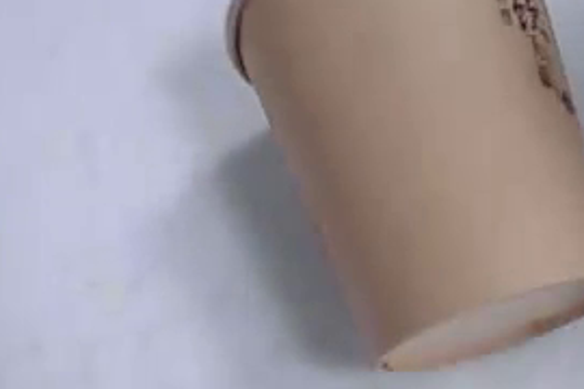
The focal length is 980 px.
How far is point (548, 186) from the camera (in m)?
0.164
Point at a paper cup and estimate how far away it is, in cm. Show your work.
Pixel: (390, 27)
Endpoints: (289, 158), (567, 85)
Apparent size = √((567 − 289)² + (158 − 85)²) = 287 px
True size ≈ 5.1 cm
Distance = focal length × true size / apparent size = 980 × 5.1 / 287 = 17.4 cm
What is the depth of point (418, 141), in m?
0.166
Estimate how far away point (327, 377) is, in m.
0.216
